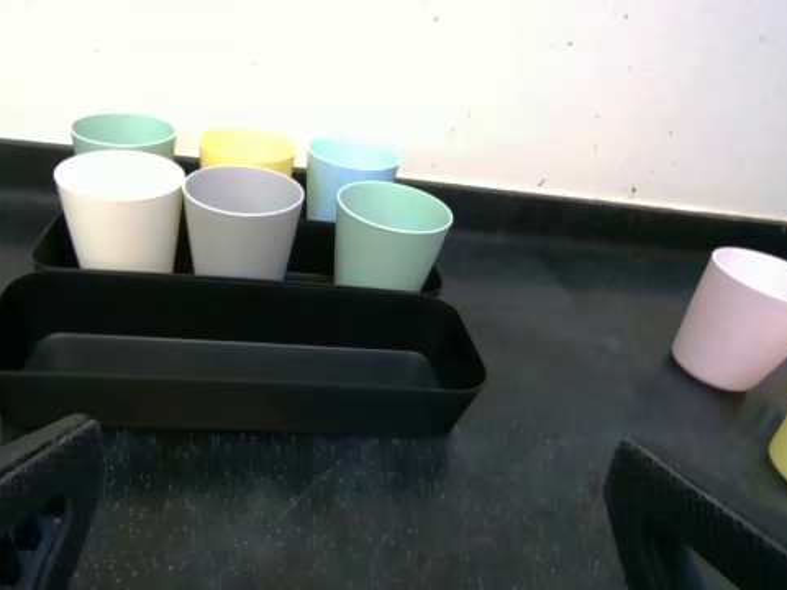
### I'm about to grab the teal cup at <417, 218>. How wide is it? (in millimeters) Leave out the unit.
66

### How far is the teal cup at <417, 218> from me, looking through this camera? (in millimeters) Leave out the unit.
364

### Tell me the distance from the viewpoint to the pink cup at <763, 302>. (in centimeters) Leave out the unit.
34.1

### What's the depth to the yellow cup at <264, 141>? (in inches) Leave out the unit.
16.5

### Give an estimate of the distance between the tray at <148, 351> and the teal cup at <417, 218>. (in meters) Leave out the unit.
0.195

